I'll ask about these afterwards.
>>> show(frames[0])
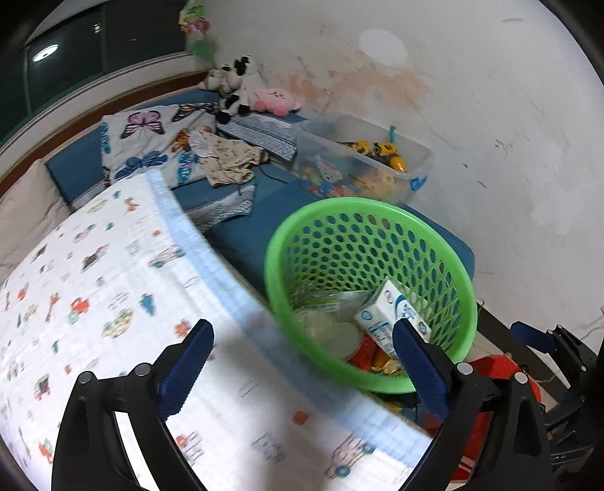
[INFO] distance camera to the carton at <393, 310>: 266mm.
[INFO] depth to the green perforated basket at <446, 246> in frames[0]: 296mm.
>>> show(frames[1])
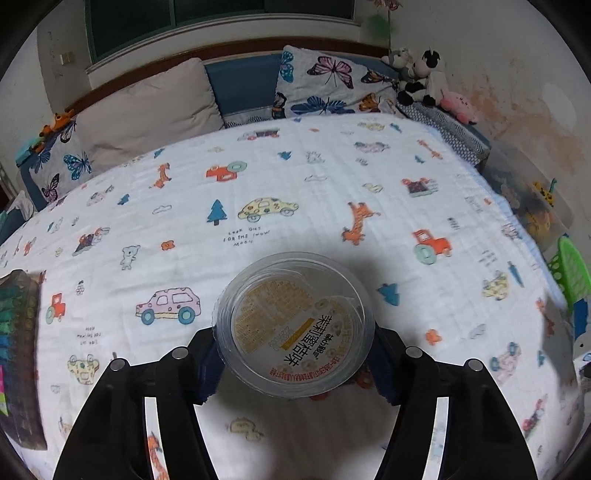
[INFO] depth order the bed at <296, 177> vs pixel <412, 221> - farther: The bed at <296, 177>.
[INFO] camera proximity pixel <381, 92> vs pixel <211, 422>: Pixel <211, 422>.
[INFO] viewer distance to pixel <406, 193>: 212mm.
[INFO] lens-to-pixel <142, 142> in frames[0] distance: 750mm.
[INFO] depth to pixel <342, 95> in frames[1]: 788mm.
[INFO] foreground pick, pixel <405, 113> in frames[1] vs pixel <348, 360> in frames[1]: Pixel <348, 360> in frames[1].
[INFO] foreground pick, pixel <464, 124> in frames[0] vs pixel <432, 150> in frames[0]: Pixel <464, 124> in frames[0].
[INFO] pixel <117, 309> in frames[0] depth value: 200mm.
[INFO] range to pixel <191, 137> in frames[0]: 865mm.
